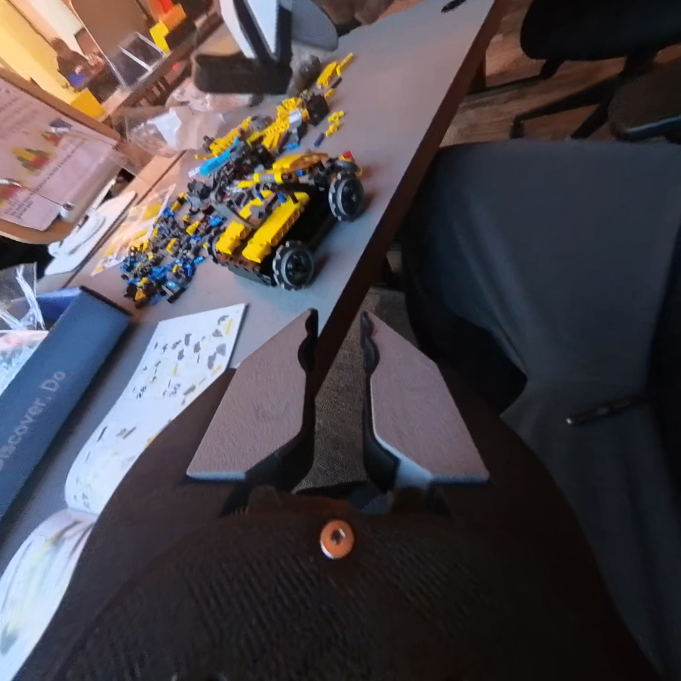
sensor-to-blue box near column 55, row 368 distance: 275 mm
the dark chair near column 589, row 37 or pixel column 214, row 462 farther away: The dark chair near column 589, row 37
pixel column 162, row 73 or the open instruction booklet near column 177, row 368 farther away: Pixel column 162, row 73
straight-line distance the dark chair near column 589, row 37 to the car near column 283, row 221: 932 mm
